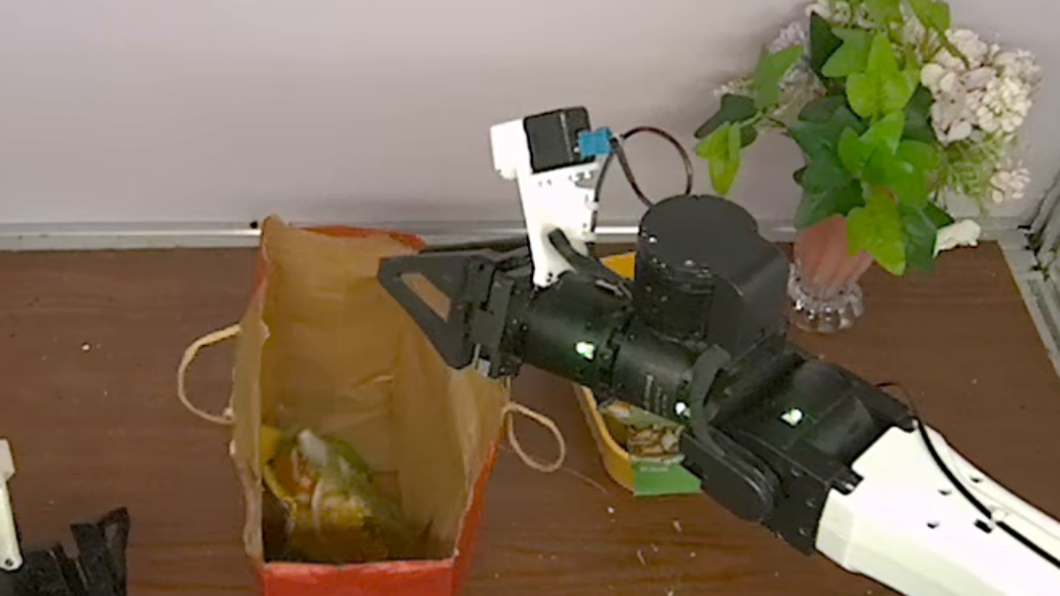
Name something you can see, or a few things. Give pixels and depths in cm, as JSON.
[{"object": "green plant in glass vase", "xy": [877, 94], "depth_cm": 88.8}]
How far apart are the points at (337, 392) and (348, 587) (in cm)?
34.5
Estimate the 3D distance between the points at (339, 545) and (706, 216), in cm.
52.8
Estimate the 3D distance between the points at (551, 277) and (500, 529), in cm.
43.3
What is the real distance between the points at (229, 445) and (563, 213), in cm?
27.2
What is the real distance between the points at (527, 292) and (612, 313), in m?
0.046
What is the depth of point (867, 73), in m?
0.886
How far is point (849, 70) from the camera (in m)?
0.886
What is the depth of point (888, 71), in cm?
88.7
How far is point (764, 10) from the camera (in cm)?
105.4
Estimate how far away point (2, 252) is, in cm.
125.6
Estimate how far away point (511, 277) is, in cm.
60.6
